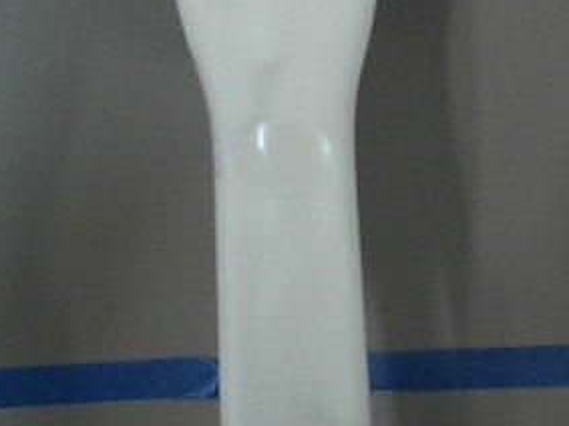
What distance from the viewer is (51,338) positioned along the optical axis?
0.22 meters

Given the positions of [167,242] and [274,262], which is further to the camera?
[167,242]

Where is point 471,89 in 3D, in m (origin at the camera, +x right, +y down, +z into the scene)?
(0.042, -0.028, 0.212)

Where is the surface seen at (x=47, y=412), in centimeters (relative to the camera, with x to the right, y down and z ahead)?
(-5.8, 4.9, 22.5)

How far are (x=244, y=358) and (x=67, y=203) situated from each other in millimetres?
90

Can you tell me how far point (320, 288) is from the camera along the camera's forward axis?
0.14m

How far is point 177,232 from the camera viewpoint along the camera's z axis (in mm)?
217

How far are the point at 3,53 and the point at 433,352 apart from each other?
122mm

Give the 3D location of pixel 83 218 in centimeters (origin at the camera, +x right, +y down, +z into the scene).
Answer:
(-4.7, 0.1, 21.7)

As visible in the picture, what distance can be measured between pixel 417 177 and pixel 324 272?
0.256 feet

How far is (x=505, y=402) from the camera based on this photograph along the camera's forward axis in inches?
8.88

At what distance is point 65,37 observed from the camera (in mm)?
209

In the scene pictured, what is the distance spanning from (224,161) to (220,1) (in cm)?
2.6

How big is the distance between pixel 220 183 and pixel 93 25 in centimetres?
7.9

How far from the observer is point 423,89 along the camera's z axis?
212 millimetres

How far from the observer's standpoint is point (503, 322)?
0.22 m

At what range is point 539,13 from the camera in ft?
0.69

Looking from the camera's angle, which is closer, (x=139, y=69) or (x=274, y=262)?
(x=274, y=262)

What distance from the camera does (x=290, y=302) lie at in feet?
0.47
